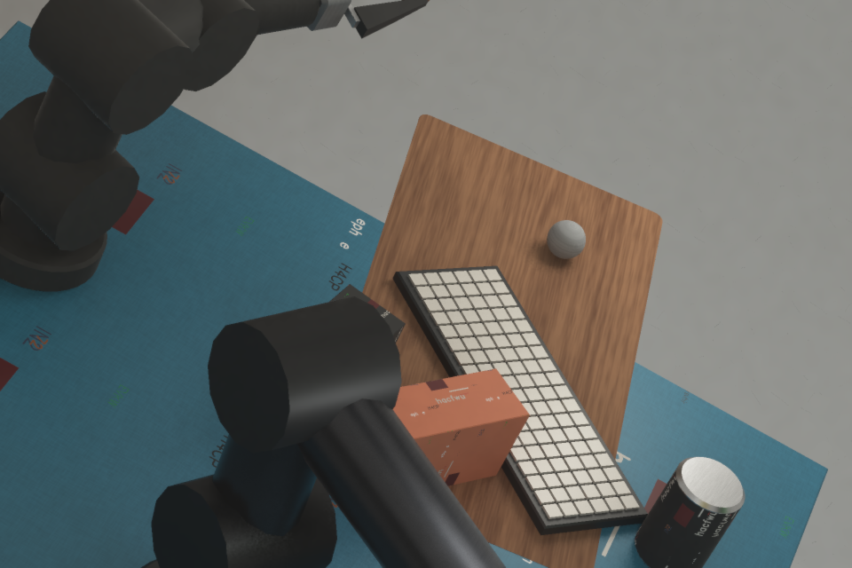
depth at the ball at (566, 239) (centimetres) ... 323
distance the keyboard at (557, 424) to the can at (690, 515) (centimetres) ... 20
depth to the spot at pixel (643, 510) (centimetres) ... 299
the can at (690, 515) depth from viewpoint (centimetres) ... 289
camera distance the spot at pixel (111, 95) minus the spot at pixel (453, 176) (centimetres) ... -55
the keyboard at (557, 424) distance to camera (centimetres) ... 303
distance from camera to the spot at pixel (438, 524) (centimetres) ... 246
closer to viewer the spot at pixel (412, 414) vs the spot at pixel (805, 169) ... spot at pixel (412, 414)
